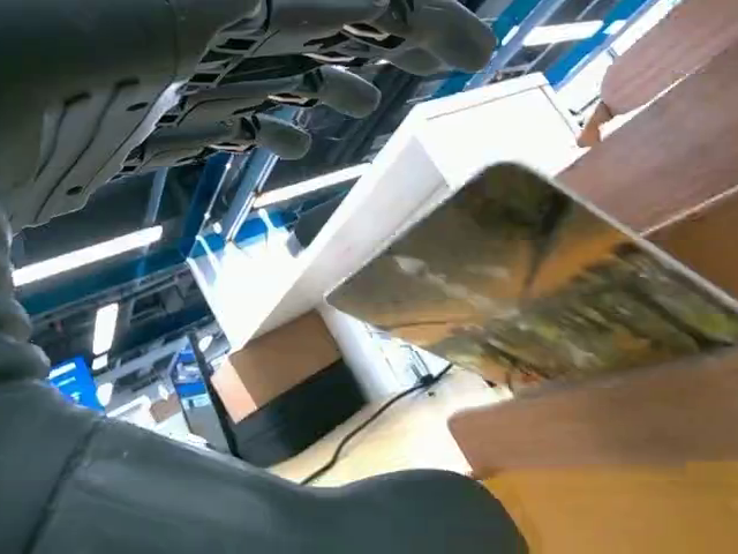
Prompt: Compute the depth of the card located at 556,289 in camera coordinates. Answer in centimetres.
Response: About 6.8 centimetres.

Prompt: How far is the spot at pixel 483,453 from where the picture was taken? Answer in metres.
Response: About 0.117 metres.

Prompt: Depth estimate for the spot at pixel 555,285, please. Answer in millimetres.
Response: About 67 millimetres.

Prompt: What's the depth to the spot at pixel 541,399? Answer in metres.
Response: About 0.095 metres.

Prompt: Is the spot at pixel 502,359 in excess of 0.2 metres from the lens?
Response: No.

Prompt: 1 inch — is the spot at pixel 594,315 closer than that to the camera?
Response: No.

